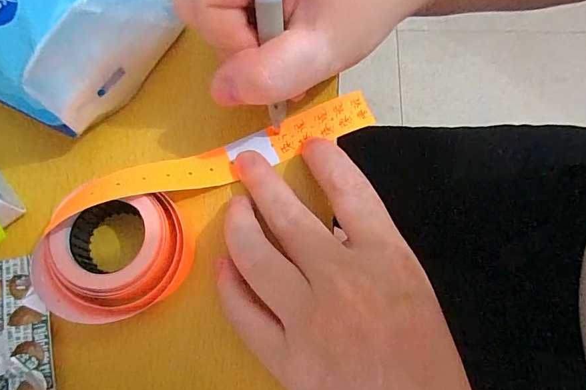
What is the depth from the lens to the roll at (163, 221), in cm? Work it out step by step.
Edge pixels: (33, 287), (373, 118)
Real size across the view ≈ 19.3 cm
Apparent size = √((373 − 33)² + (287 − 118)²) = 380 px
Focal length ≈ 400 px
Depth = focal length × real size / apparent size = 400 × 19.3 / 380 = 20.3 cm
